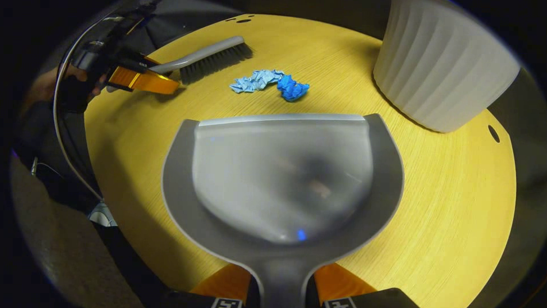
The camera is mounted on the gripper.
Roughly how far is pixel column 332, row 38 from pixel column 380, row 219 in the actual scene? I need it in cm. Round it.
Estimated: 45 cm.
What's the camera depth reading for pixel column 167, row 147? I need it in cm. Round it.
I'd say 24 cm.
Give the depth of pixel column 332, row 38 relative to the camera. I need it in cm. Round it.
It's about 35 cm away.
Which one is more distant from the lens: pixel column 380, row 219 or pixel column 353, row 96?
Pixel column 353, row 96 is the farther one.
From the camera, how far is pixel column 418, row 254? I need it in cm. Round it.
Roughly 14 cm.
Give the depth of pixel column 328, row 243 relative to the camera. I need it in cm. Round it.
12 cm.
